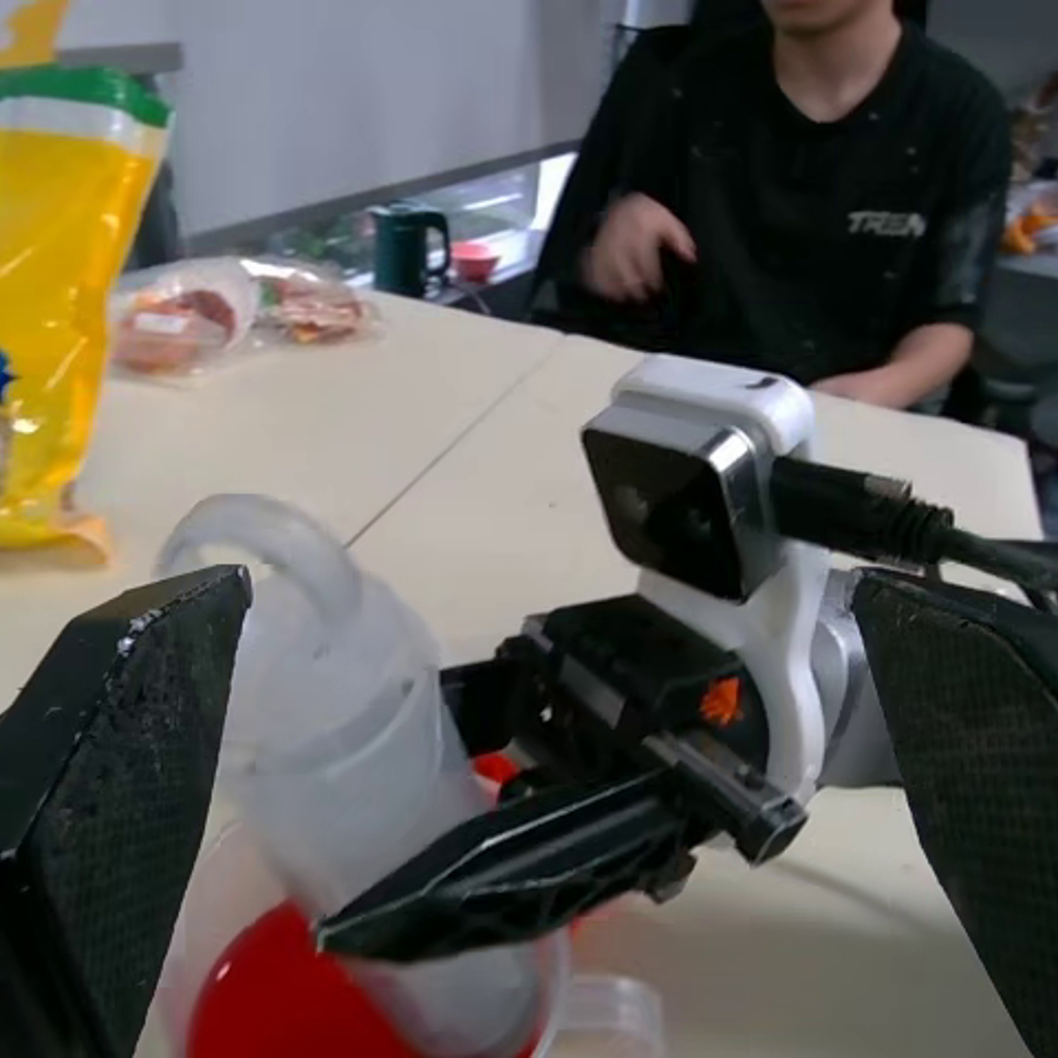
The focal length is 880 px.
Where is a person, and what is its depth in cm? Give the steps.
Position in the image: (821, 175)
Opposite edges: (586, 133), (1000, 230)
Size in the image = √((1000 − 586)² + (230 − 133)²) = 425 px
Physical size ≈ 46.3 cm
Distance from the camera = focal length × physical size / size in the image = 880 × 46.3 / 425 = 95.9 cm
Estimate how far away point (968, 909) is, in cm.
7.9
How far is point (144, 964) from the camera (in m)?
0.073
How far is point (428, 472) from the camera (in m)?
0.564
